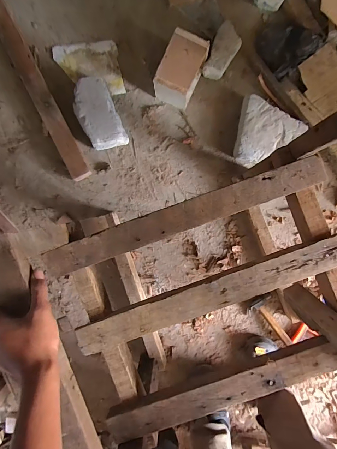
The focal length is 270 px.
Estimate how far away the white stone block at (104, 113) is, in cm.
85.1
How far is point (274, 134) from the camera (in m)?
0.816
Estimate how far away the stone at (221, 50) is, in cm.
84.6
